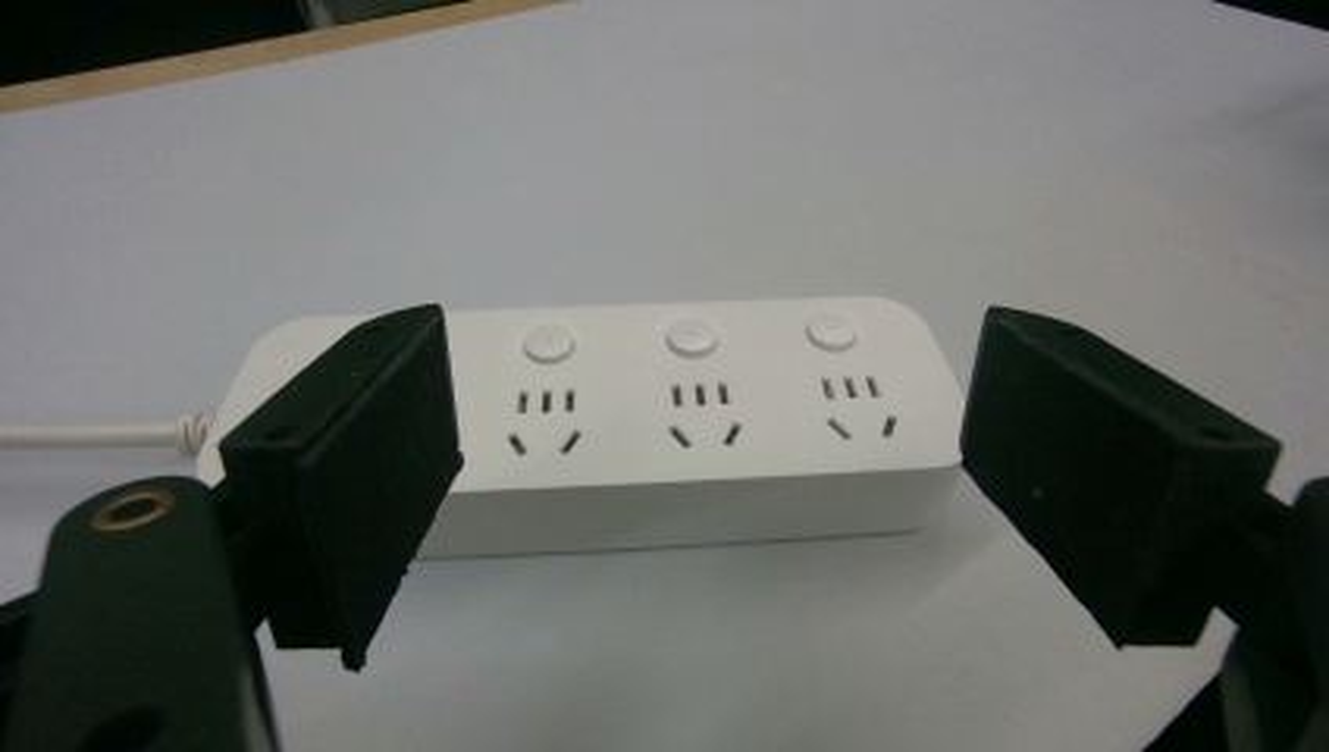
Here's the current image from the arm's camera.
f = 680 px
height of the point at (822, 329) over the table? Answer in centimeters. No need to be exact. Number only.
3
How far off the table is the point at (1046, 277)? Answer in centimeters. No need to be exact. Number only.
0
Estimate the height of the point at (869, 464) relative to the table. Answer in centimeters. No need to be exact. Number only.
3
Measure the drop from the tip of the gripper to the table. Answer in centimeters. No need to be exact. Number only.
10
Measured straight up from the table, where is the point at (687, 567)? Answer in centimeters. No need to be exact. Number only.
0
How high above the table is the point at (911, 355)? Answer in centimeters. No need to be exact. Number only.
3
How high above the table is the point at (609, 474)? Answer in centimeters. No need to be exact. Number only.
3
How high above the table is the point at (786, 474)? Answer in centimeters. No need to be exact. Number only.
3
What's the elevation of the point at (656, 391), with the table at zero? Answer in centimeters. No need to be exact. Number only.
3
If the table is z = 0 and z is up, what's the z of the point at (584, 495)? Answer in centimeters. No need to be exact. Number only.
3
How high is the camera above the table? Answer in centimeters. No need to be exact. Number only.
17
